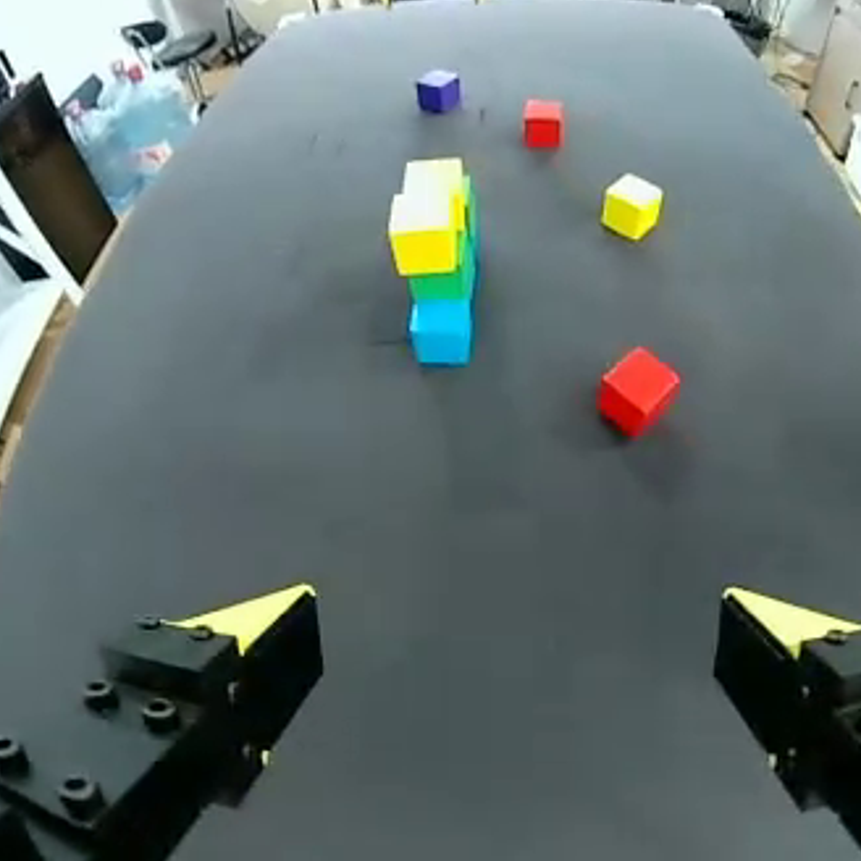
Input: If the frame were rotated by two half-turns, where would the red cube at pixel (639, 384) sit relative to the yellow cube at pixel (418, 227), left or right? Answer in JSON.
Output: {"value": "right"}
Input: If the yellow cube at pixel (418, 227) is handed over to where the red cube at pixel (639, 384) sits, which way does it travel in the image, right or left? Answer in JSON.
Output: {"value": "right"}
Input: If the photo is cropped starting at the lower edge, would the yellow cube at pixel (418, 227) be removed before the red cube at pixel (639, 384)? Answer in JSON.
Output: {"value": "no"}
